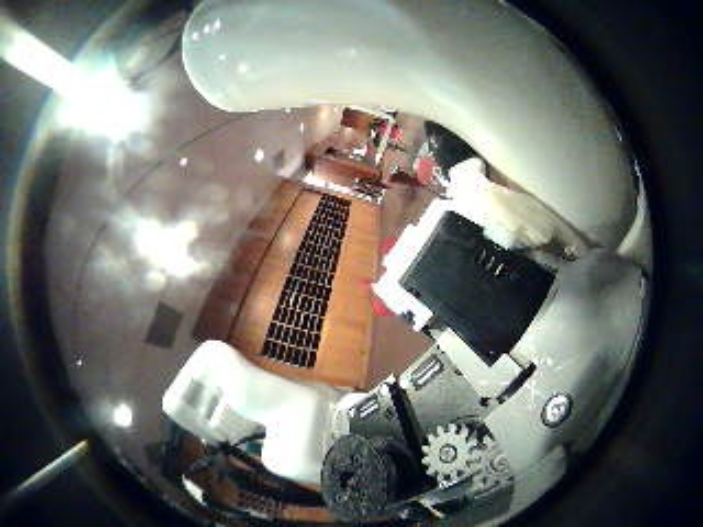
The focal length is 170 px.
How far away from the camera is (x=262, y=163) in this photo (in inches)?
113.63

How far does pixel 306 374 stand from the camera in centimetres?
221.9

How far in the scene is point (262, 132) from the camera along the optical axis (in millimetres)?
2444

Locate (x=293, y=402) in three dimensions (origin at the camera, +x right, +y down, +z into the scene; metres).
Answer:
(-0.080, 0.202, 0.177)

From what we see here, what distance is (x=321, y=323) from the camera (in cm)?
271.4

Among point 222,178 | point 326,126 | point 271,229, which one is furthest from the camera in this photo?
point 326,126

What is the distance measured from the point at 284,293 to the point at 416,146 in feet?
12.174

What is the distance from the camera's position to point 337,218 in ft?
12.895

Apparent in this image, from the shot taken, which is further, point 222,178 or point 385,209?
point 385,209

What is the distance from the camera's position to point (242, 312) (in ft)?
7.871

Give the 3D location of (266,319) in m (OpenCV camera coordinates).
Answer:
(-1.386, 1.002, 2.476)

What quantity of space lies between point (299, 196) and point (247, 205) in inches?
57.49

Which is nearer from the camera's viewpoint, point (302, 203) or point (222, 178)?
point (222, 178)

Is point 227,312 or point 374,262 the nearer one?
point 227,312

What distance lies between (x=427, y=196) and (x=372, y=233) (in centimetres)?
194.3

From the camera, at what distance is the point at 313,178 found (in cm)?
463.6

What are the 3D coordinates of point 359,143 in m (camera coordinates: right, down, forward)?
(0.296, -3.896, 4.864)

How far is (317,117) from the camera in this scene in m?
3.923

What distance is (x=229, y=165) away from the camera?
207.0cm

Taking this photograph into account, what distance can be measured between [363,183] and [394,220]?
1897 millimetres

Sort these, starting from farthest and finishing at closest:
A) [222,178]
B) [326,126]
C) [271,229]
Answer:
[326,126]
[271,229]
[222,178]

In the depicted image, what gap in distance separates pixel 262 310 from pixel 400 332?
7.218 feet

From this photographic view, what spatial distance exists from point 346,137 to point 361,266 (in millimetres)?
4547
